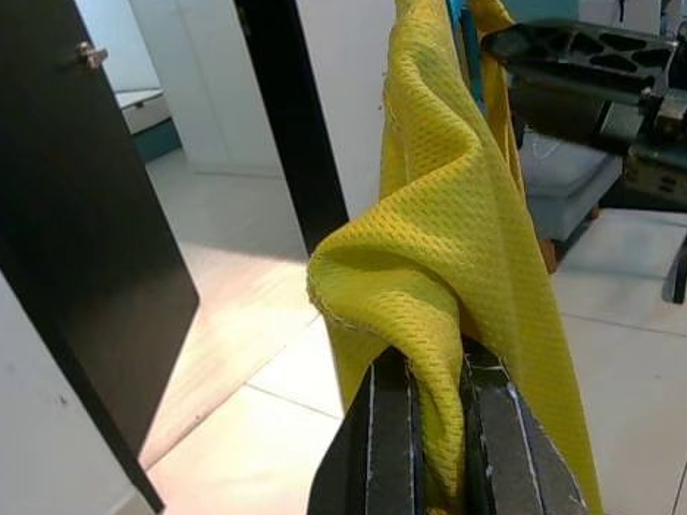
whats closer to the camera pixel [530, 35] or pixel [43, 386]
pixel [530, 35]
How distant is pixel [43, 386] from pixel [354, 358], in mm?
1063 mm
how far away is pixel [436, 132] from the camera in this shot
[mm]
105 mm
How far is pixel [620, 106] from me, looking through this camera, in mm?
223 mm
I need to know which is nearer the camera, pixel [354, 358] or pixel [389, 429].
pixel [389, 429]
